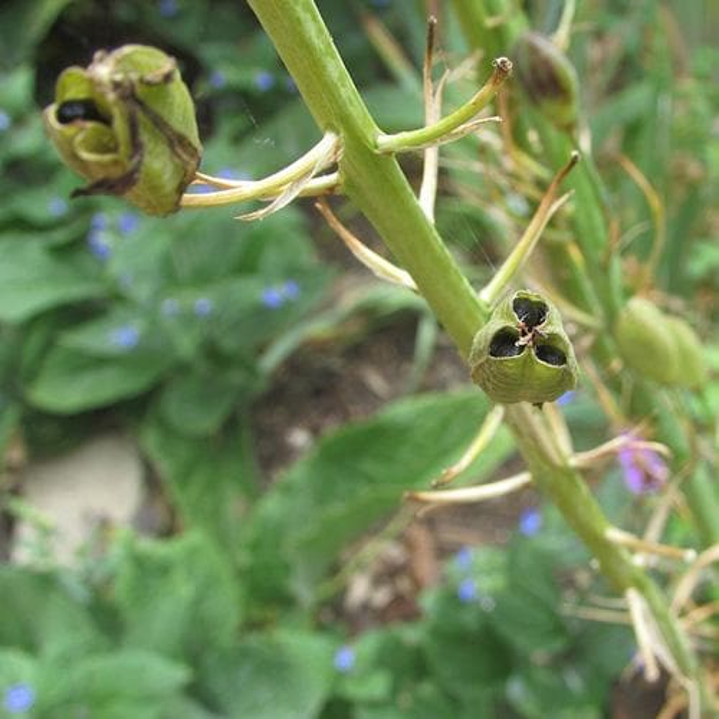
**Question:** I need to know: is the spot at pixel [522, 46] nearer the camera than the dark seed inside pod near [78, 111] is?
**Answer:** no

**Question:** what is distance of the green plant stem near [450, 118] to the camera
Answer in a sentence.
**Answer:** The green plant stem near [450, 118] sits about 0.207 meters away.

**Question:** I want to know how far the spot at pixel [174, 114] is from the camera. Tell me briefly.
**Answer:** About 0.195 meters.

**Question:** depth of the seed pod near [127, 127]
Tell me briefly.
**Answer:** Maybe 0.191 meters.

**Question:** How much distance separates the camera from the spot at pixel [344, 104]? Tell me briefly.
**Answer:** About 0.209 meters from the camera.

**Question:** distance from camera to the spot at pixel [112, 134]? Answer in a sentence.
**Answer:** It's about 0.193 meters away.

